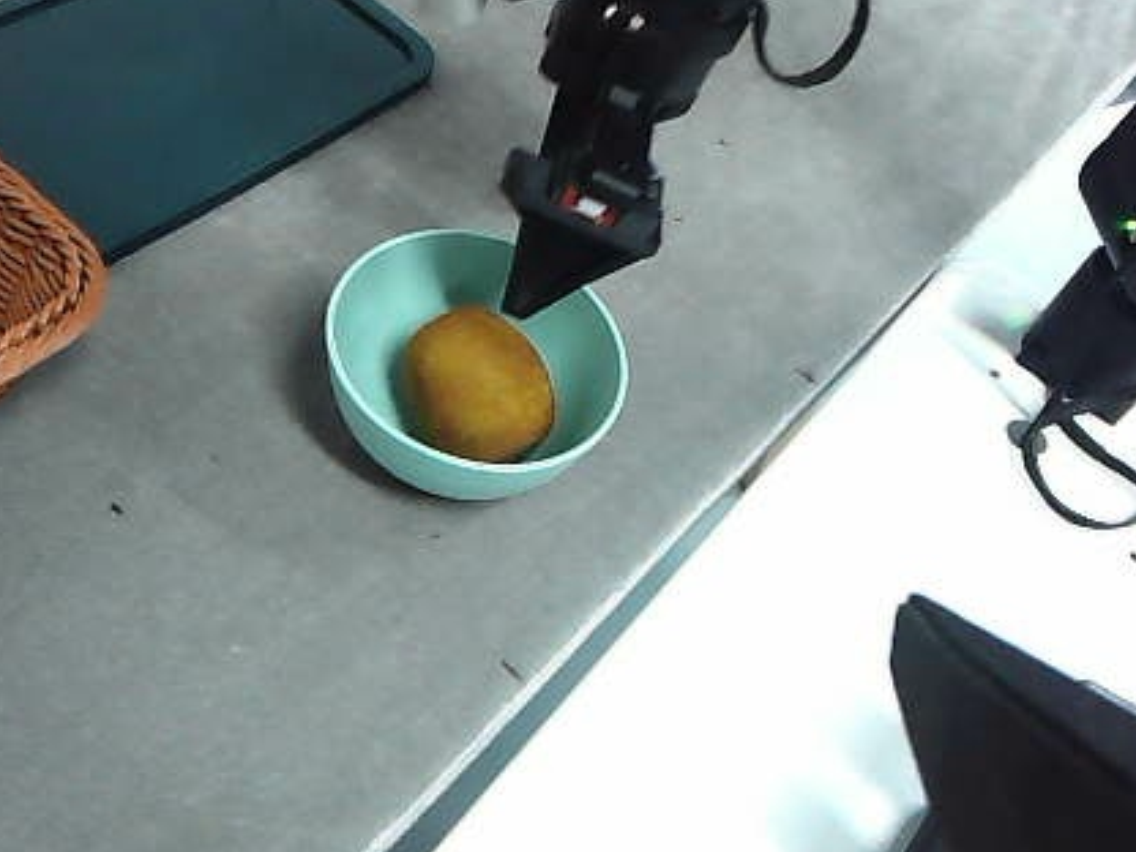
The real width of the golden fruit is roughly 57 millimeters.
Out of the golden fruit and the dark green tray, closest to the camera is the golden fruit.
